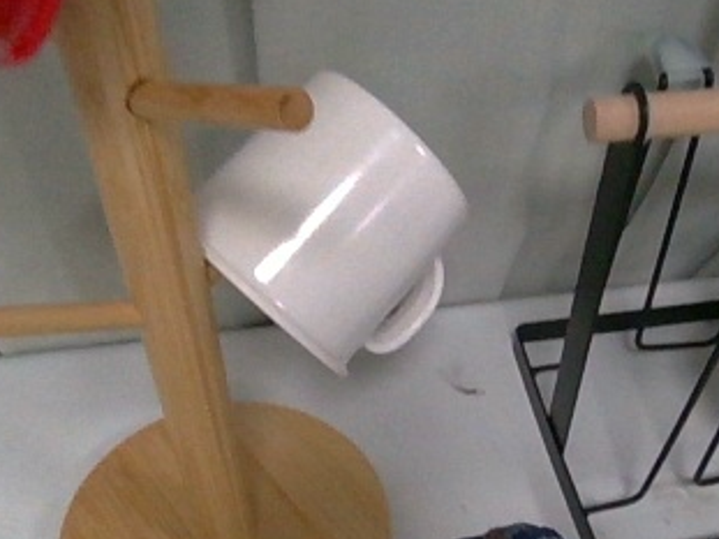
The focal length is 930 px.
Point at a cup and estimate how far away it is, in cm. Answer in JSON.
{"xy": [327, 223], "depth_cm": 25.9}
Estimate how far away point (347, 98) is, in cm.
26.4
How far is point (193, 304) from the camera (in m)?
0.252
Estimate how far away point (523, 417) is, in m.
0.421
